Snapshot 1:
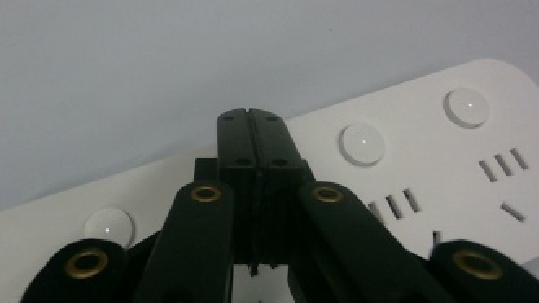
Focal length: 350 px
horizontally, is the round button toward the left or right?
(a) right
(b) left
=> a
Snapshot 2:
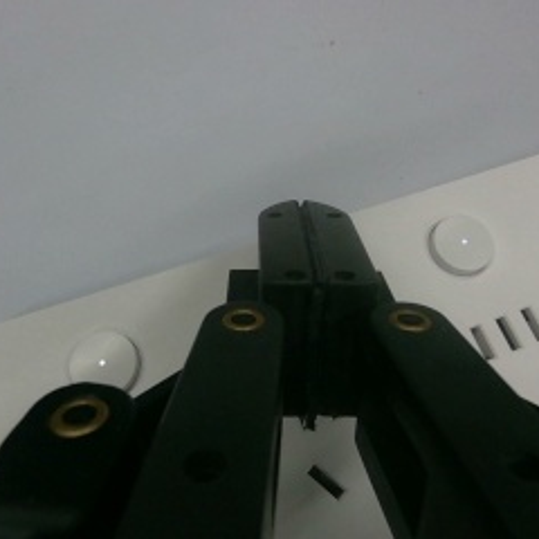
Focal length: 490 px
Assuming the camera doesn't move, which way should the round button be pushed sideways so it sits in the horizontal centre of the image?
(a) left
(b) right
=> a
